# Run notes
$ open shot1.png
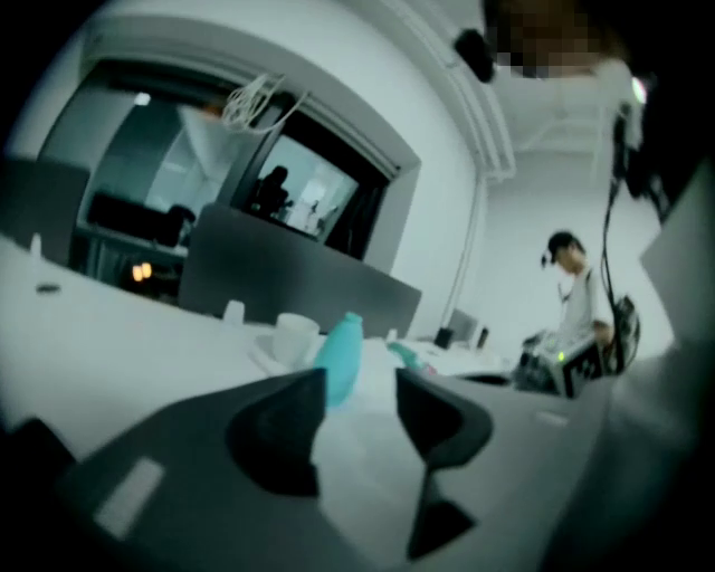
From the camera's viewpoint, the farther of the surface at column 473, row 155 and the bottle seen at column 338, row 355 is the surface at column 473, row 155.
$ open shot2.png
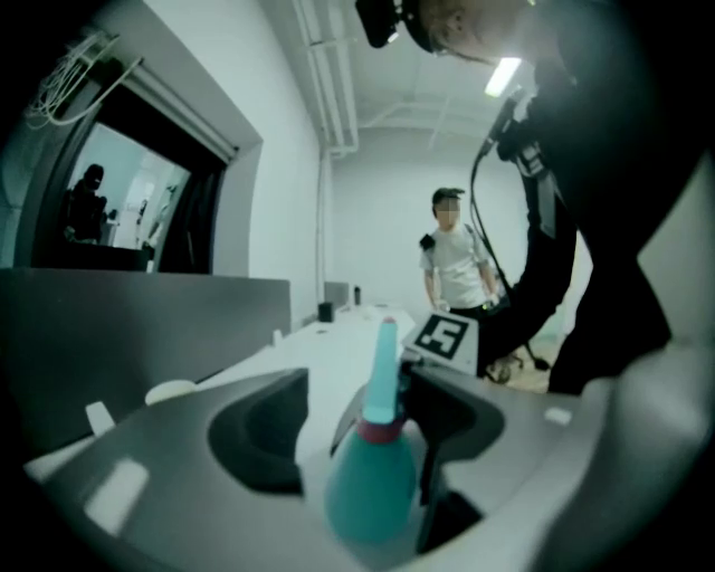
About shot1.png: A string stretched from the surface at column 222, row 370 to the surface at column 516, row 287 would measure 225.6 centimetres.
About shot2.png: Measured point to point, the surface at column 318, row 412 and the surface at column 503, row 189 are 320.3 centimetres apart.
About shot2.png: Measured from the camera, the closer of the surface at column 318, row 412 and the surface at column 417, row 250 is the surface at column 318, row 412.
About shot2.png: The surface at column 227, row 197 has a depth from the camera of 67.6 centimetres.
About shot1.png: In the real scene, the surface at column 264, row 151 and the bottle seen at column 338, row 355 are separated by 90.1 centimetres, point to point.
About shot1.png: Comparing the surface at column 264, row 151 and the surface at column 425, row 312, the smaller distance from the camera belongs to the surface at column 264, row 151.
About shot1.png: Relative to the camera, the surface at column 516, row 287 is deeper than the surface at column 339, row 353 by 119.6 centimetres.
